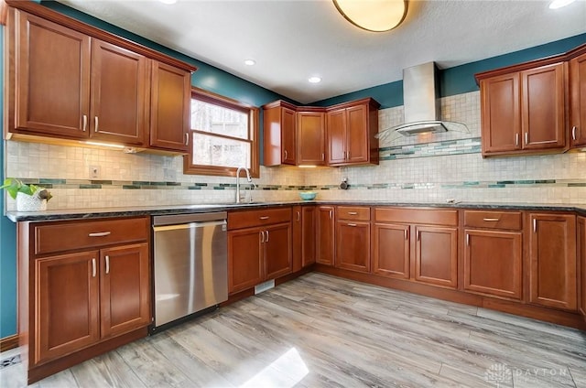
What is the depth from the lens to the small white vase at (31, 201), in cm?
178.1
